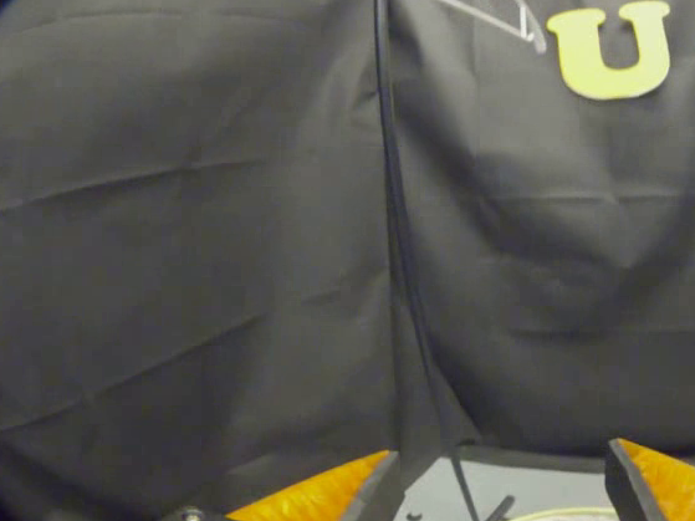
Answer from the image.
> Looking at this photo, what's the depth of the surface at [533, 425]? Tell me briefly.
The surface at [533, 425] is at a depth of 0.927 m.
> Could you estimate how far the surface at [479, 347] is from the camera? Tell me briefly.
From where the picture was taken, the surface at [479, 347] is about 0.966 m away.
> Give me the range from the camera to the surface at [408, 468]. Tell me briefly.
The z-distance from the camera to the surface at [408, 468] is 0.999 m.
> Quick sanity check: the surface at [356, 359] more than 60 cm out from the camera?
yep
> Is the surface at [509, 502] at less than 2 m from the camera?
yep
